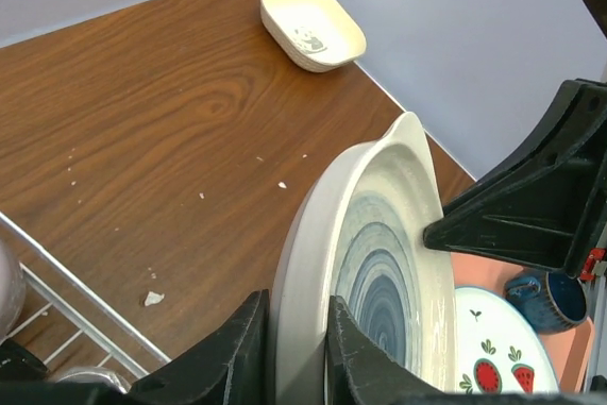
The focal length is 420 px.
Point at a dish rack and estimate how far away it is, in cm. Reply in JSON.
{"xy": [63, 310], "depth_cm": 27.7}
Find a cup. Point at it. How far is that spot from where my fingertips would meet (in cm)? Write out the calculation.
Where the fingertips would meet: pixel (298, 302), depth ≈ 14.8 cm
Cup: pixel (550, 300), depth ≈ 47.3 cm
Ahead = object depth - fingertip depth = 47.3 - 14.8 = 32.5 cm
Right of the fingertips ≈ 27.1 cm
Down from the fingertips ≈ 5.2 cm
Total distance = √(ahead² + right² + down²) = √(32.5² + 27.1² + 5.2²) = 42.6 cm
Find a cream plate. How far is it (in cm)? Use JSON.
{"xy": [502, 353], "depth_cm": 47.4}
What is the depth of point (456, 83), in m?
0.626
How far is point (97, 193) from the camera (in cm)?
36.3
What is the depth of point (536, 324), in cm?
49.5
